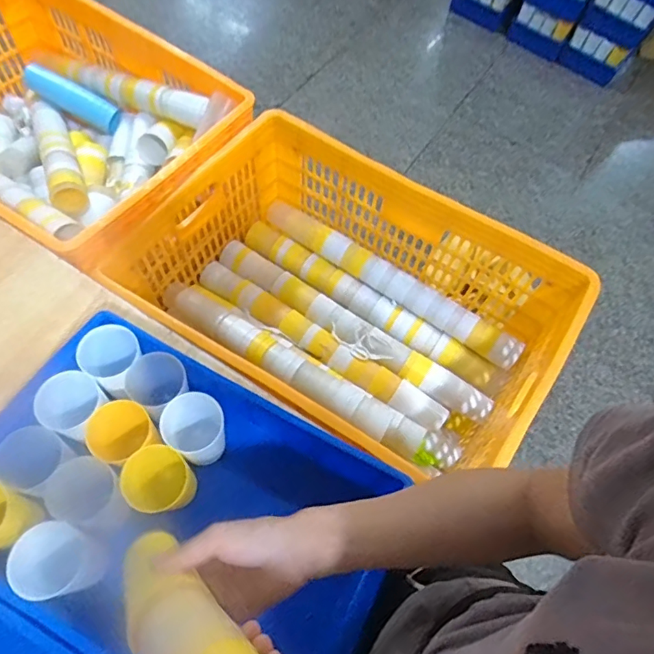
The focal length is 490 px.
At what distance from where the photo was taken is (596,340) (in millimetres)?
1595

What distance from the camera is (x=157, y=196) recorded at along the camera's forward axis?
0.812m

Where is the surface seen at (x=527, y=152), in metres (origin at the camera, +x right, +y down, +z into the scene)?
(0.783, -0.682, 1.920)

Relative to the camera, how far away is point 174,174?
823 mm

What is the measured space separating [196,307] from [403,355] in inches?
15.35

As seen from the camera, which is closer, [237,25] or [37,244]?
[37,244]

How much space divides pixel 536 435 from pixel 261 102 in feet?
5.539

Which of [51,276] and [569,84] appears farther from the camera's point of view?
[569,84]

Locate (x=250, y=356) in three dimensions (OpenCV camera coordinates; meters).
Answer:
(-0.131, 0.051, 0.844)

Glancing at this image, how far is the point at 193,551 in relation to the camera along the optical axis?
0.383m

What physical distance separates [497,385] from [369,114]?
1497mm

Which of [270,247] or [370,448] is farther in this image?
[270,247]

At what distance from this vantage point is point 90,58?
1.145m

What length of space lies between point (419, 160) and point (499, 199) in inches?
13.22

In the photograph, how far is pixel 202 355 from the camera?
66.0 cm

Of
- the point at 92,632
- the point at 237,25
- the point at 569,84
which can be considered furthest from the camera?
the point at 237,25

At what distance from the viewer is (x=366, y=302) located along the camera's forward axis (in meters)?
0.983

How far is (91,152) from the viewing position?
1.035 m

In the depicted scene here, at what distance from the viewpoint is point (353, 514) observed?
0.406 m

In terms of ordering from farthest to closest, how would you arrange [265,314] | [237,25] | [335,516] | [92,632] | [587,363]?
1. [237,25]
2. [587,363]
3. [265,314]
4. [92,632]
5. [335,516]

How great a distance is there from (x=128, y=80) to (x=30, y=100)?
0.251 meters

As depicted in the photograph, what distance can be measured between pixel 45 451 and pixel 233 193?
23.75 inches

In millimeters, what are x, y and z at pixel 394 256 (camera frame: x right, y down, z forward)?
(135, -142, 991)
